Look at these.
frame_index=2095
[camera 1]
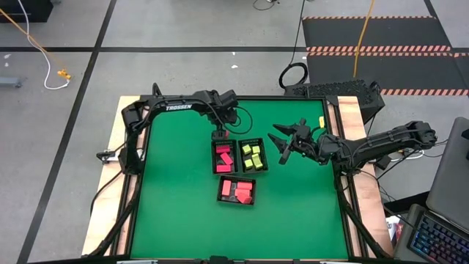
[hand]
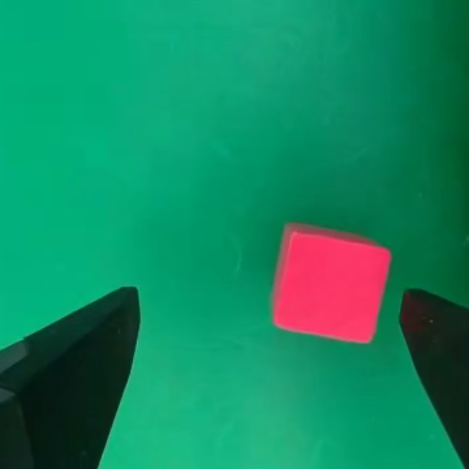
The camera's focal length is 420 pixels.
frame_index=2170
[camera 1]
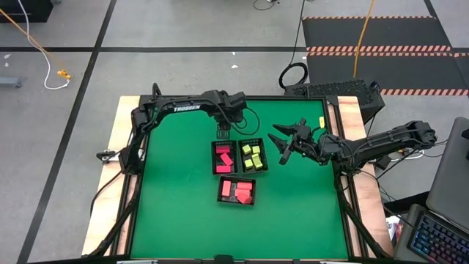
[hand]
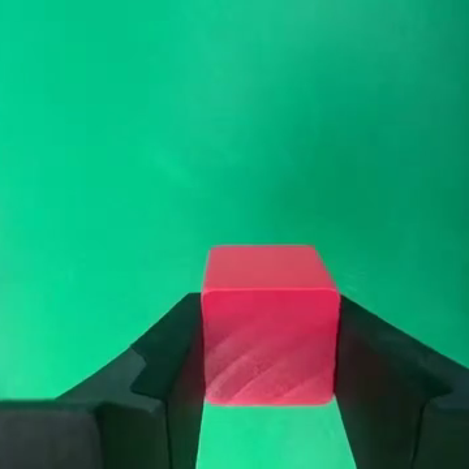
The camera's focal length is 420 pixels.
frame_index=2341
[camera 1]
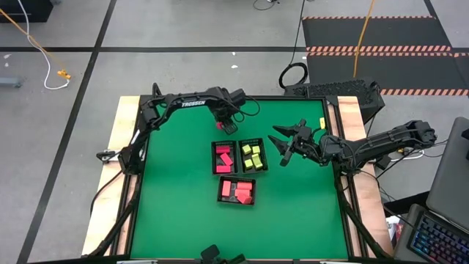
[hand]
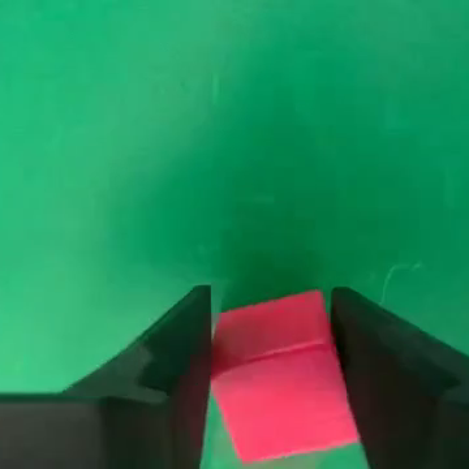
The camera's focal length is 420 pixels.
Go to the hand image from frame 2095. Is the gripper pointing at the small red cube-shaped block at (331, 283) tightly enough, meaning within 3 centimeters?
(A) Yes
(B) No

A

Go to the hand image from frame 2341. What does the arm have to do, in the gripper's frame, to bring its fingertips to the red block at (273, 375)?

Left 0 centimeters / down 0 centimeters / back 2 centimeters.

